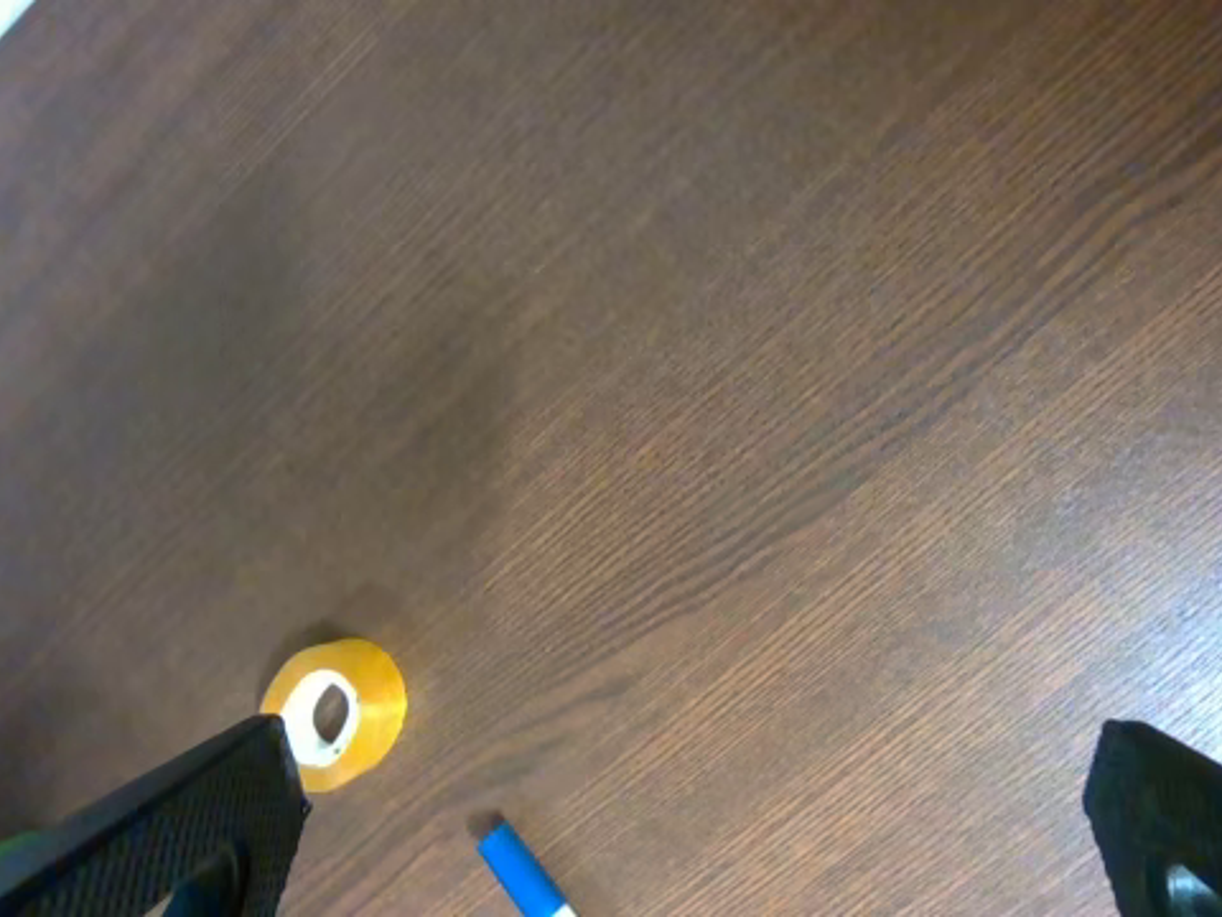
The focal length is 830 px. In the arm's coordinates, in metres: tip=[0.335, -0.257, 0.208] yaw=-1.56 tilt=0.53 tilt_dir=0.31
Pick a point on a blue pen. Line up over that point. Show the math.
Blue pen: at (518, 857)
Where the gripper would land: (801, 591)
Error right in the picture: about -0.106 m
Error up in the picture: about -0.101 m
Picture right, in the arm's axes = (cos(yaw), sin(yaw)) = (cos(-1.56), sin(-1.56)) = (0.011, -1.000)
Picture up, in the arm's axes = (-sin(yaw), cos(yaw)) = (1.000, 0.011)
Move = error right * picture right + error up * picture up = -0.106 * (0.011, -1.000) + (-0.101) * (1.000, 0.011) = (-0.102, 0.105) m
New position = tip + move = (0.335, -0.257) + (-0.102, 0.105) = (0.233, -0.152) m
Length of the move = sqrt((-0.102)^2 + 0.105^2) = 0.146 m
Lined up before moving (within 0.02 m)? 0.146 >= 0.02, so no
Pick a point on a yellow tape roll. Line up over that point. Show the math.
Yellow tape roll: at (347, 663)
Where the gripper would land: (801, 591)
Error right in the picture: about -0.174 m
Error up in the picture: about -0.030 m
Picture right, in the arm's axes = (cos(yaw), sin(yaw)) = (cos(-1.56), sin(-1.56)) = (0.011, -1.000)
Picture up, in the arm's axes = (-sin(yaw), cos(yaw)) = (1.000, 0.011)
Move = error right * picture right + error up * picture up = -0.174 * (0.011, -1.000) + (-0.030) * (1.000, 0.011) = (-0.032, 0.174) m
New position = tip + move = (0.335, -0.257) + (-0.032, 0.174) = (0.303, -0.083) m
Length of the move = sqrt((-0.032)^2 + 0.174^2) = 0.177 m
Lined up before moving (within 0.02 m)? 0.177 >= 0.02, so no
